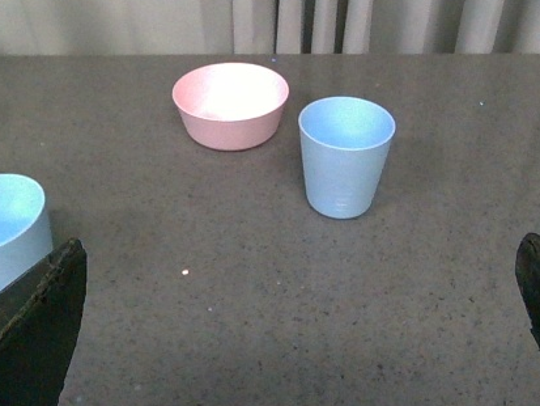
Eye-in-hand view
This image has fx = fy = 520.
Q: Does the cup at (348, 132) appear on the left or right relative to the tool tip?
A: right
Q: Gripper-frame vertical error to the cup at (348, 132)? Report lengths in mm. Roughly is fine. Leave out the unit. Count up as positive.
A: -159
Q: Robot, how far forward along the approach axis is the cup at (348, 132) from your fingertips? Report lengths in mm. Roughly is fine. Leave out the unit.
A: 320
